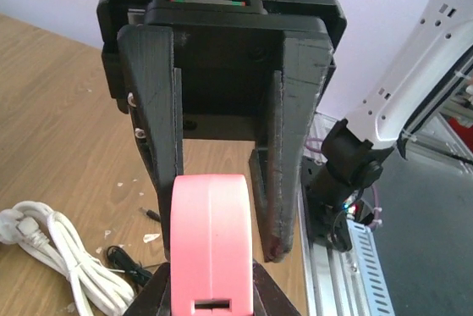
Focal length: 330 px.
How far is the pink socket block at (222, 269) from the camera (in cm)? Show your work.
Real size ≈ 1.8 cm
Opposite edges: (171, 270), (251, 269)
Size in the image = sqrt((251 - 171)^2 + (270 - 269)^2) = 80 px
Depth = focal length * real size / size in the image = 330 * 1.8 / 80 = 7.4 cm
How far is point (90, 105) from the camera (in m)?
0.56
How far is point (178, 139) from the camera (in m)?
0.11
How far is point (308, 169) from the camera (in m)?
0.60
